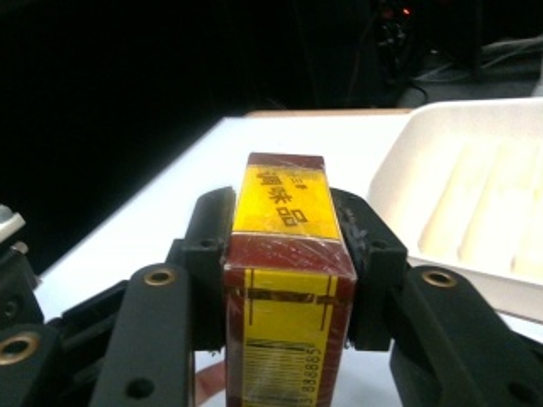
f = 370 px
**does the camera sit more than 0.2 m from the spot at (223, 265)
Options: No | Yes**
No

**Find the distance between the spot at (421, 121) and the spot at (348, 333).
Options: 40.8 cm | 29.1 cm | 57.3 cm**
29.1 cm

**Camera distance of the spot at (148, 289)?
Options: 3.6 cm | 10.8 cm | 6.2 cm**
6.2 cm

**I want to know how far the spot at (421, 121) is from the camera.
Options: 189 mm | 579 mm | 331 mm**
331 mm

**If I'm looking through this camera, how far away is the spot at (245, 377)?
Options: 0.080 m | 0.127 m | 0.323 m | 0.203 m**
0.080 m

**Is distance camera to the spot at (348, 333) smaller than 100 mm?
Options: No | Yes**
Yes

